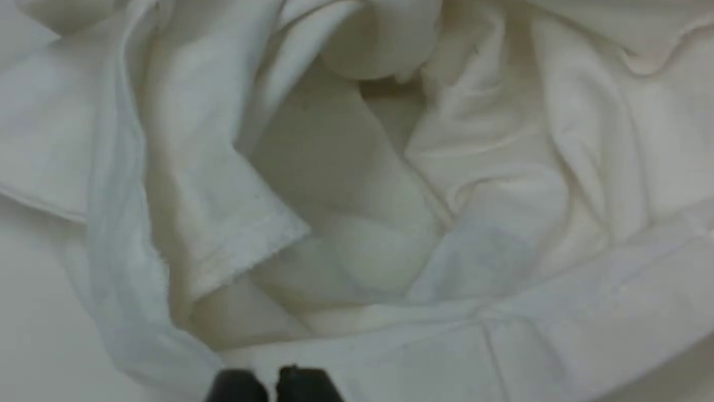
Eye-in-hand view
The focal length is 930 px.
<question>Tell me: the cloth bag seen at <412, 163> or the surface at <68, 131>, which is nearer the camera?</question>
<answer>The surface at <68, 131>.</answer>
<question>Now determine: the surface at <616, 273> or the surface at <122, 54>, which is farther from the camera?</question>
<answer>The surface at <616, 273>.</answer>
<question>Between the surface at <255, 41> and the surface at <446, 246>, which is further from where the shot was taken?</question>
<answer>The surface at <446, 246>.</answer>
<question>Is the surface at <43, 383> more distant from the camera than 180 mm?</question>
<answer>Yes.</answer>
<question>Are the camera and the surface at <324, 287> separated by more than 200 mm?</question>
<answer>Yes.</answer>
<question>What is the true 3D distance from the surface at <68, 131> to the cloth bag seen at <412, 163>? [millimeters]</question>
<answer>132 mm.</answer>
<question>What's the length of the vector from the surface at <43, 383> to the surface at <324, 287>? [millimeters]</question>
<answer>100 mm.</answer>
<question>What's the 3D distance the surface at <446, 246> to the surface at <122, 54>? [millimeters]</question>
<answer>138 mm.</answer>
